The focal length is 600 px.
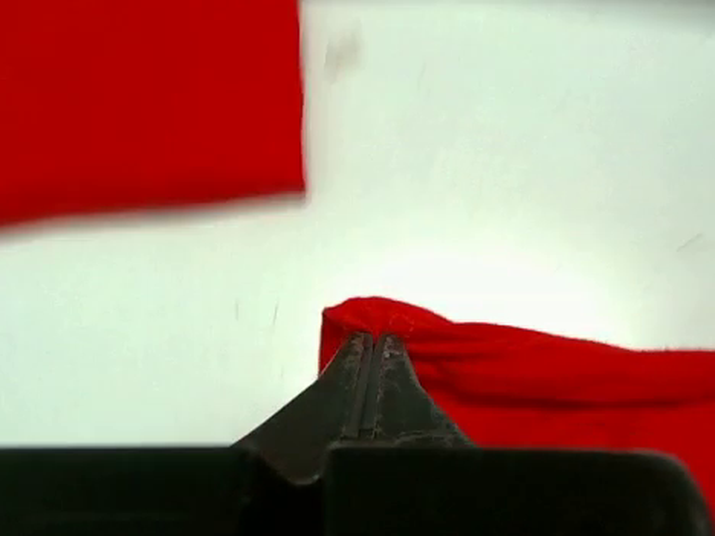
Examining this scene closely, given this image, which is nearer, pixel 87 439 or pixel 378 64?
pixel 87 439

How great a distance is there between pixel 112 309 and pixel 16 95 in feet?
0.48

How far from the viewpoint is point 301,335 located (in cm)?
35.5

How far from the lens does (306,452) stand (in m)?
0.08

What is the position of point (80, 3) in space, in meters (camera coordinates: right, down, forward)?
(-0.179, -0.171, 0.403)

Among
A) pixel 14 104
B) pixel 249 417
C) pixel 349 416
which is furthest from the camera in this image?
pixel 14 104

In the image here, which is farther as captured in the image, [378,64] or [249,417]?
[378,64]

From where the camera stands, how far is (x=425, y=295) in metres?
0.35

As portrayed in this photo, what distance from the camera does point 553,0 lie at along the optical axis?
0.40 metres

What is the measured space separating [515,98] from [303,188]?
0.15m

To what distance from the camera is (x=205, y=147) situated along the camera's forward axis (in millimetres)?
365

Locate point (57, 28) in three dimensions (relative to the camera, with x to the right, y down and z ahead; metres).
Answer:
(-0.192, -0.154, 0.399)

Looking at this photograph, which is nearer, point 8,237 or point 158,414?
point 158,414

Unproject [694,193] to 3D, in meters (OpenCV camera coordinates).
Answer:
(0.203, -0.045, 0.348)

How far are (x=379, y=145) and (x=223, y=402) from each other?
183 millimetres

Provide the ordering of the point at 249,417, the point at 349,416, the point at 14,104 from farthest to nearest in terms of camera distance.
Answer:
the point at 14,104 > the point at 249,417 > the point at 349,416

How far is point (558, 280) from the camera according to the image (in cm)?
34.5

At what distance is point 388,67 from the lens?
397 millimetres

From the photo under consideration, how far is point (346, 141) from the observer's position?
1.267ft

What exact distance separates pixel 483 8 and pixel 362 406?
37.2cm

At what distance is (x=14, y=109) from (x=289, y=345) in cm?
22.6

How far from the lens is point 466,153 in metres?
0.37

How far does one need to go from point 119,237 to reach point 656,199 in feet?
1.09
